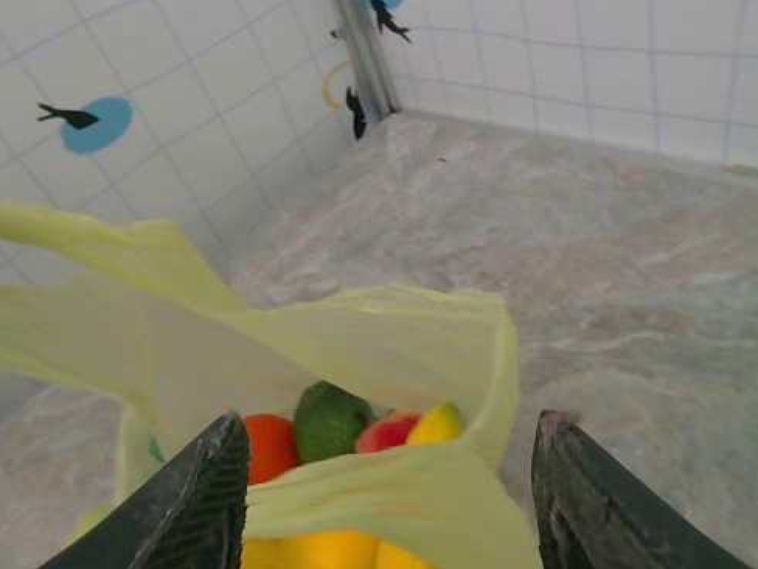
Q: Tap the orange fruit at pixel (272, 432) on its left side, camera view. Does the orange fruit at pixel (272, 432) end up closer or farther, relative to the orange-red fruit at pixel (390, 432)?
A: Closer.
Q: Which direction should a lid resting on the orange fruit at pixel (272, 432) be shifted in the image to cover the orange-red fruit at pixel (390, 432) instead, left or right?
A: Right.
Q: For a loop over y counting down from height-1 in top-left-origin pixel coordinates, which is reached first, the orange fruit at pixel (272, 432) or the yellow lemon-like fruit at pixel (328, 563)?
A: The yellow lemon-like fruit.
